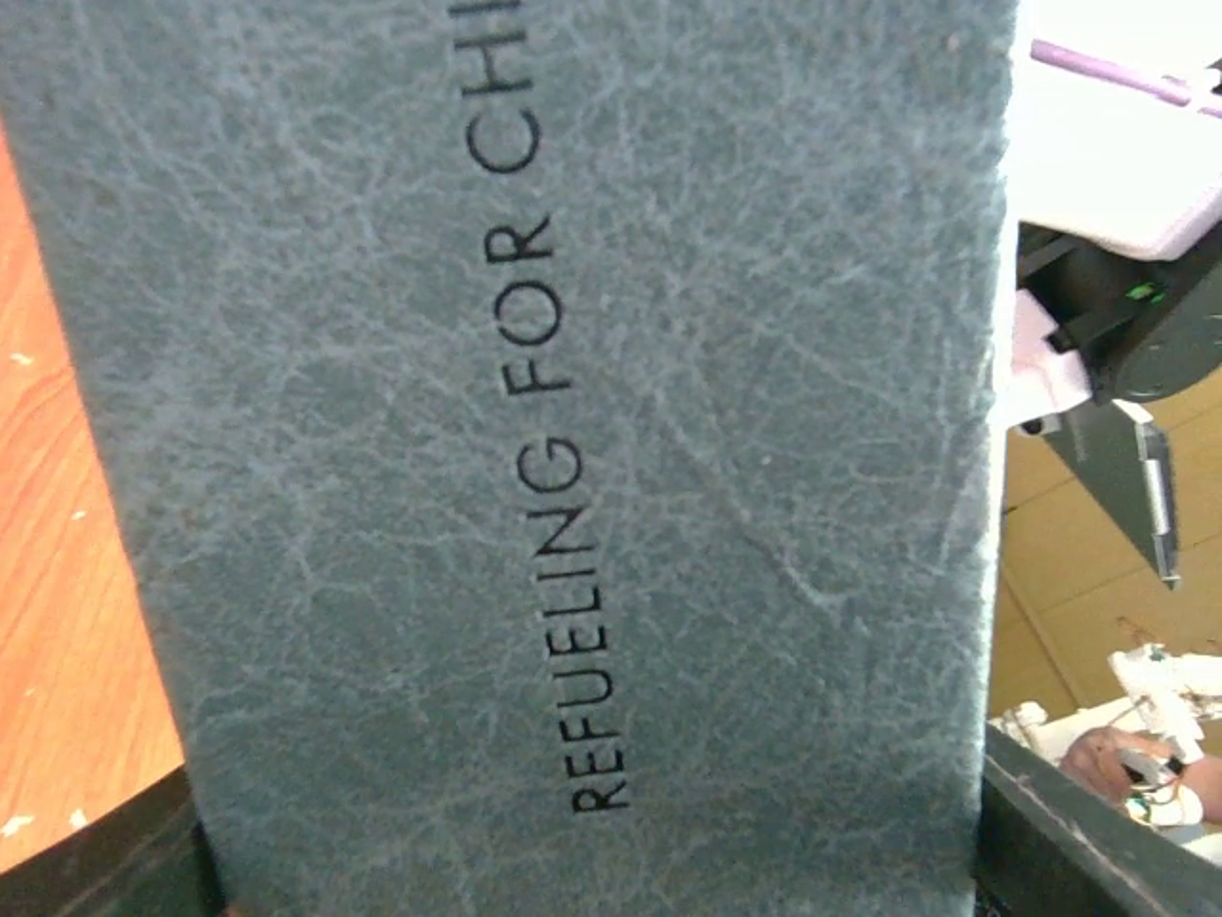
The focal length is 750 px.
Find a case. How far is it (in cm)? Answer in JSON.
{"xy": [575, 383], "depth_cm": 5.2}
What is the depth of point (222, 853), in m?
0.06
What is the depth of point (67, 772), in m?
0.25
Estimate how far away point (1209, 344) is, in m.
0.35
